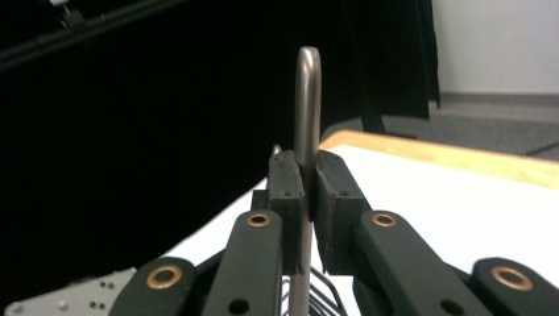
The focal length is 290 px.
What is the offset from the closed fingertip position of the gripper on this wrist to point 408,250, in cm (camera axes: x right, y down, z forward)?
(1.8, 1.3, -5.3)

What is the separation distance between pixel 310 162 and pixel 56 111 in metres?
1.082

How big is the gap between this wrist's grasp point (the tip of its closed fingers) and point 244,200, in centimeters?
42.0

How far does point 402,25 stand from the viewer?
1196mm

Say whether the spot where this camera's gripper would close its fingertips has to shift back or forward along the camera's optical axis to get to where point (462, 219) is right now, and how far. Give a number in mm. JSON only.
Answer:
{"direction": "forward", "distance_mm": 207}

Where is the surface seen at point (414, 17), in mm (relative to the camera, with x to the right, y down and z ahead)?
(546, -564, 1147)

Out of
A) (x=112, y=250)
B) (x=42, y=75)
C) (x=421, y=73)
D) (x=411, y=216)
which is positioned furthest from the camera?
(x=421, y=73)

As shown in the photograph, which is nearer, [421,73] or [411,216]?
[411,216]

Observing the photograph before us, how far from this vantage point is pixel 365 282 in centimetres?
7.1

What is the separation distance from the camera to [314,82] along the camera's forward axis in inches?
3.62

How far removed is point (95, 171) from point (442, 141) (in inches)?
62.34

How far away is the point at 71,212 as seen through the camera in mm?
993

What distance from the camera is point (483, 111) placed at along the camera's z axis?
1.570m

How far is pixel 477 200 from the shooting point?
13.08 inches

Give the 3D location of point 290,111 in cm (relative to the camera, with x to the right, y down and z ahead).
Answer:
(5.7, -22.8, 141.5)

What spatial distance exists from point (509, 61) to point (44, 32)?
1942mm

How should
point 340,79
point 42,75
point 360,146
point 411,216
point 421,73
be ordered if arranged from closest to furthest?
point 411,216
point 360,146
point 42,75
point 421,73
point 340,79

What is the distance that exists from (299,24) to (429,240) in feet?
4.144

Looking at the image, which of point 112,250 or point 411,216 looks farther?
point 112,250

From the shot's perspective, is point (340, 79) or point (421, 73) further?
point (340, 79)

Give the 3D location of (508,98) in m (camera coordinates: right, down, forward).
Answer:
(1.215, -0.316, 1.507)

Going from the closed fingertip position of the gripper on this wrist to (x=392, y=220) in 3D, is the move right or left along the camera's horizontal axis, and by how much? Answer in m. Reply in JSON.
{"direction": "right", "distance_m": 0.019}

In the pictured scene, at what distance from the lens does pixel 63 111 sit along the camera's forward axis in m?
0.908

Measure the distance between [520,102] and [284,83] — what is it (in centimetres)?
123.2

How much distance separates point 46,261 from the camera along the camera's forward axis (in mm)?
989

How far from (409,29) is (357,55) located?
0.254m

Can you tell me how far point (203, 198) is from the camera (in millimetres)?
1248
